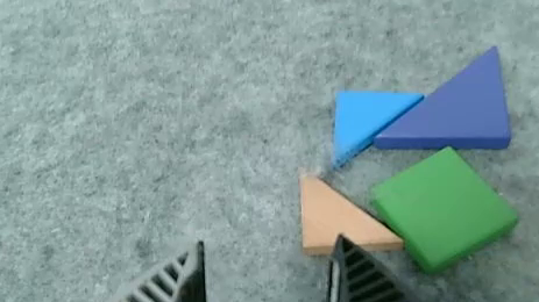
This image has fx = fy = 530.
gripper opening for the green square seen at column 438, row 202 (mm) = 34
